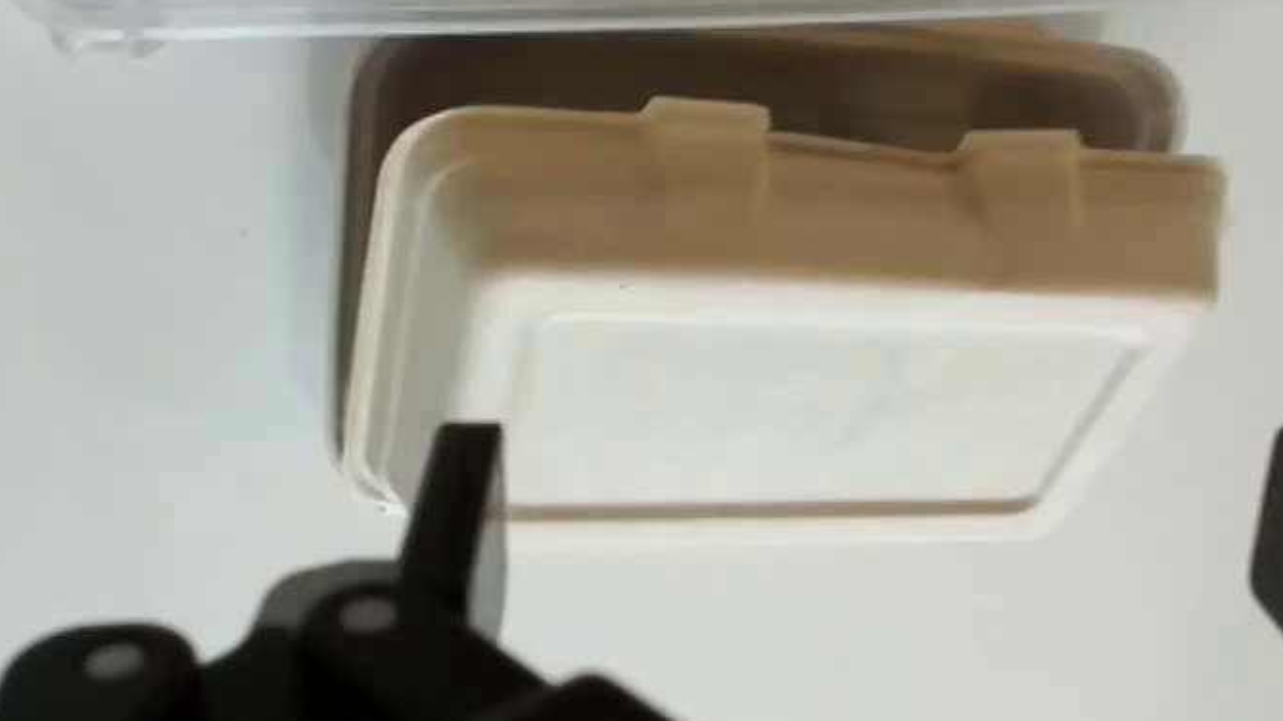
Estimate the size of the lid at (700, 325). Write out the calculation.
Real size: about 20.9 cm
Endpoints: (360, 297), (1166, 365)
Size in pixels = sqrt((1166 - 360)^2 + (365 - 297)^2) = 809 px
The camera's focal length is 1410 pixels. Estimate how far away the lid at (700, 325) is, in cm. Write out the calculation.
Distance from the camera = focal length * real size / size in pixels = 1410 * 20.9 / 809 = 36.4 cm
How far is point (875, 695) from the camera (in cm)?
57.8
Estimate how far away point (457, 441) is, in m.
0.149
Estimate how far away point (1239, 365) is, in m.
0.527
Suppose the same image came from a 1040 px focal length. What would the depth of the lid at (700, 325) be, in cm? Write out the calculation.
Distance from the camera = focal length * real size / size in pixels = 1040 * 20.9 / 809 = 26.9 cm
